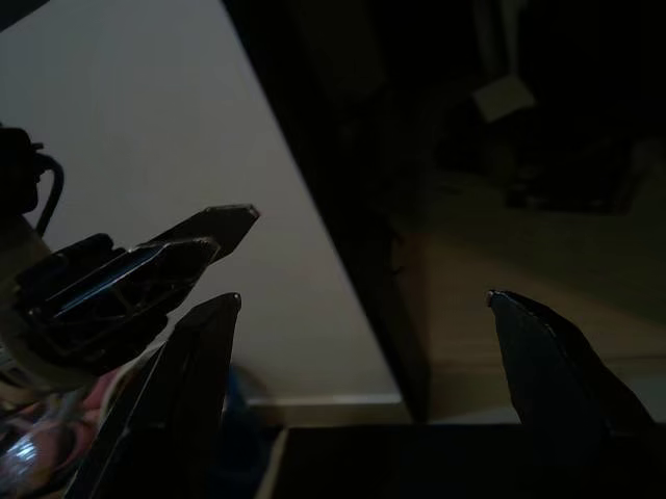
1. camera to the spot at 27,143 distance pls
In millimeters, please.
Estimated at 192mm.
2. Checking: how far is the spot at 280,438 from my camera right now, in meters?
I'd estimate 1.05m.
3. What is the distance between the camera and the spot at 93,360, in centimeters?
17cm.
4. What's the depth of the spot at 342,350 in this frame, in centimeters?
I'd estimate 90cm.
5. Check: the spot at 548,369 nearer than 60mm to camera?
No
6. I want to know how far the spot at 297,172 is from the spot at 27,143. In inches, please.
roughly 20in
